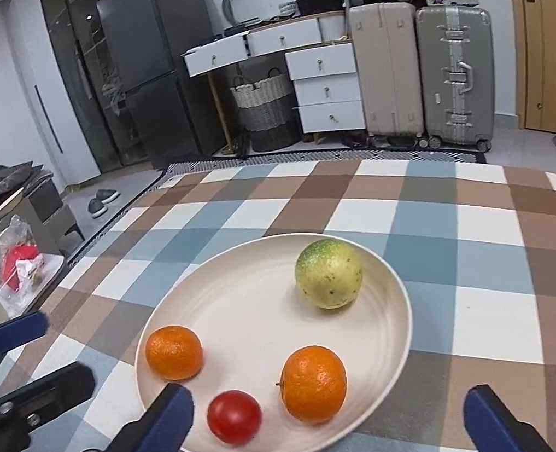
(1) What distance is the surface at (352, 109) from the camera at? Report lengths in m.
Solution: Its depth is about 1.9 meters.
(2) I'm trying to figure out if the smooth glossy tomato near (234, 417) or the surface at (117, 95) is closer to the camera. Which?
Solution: The smooth glossy tomato near (234, 417) sits closer.
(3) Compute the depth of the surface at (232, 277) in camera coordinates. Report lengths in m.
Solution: 0.3 meters.
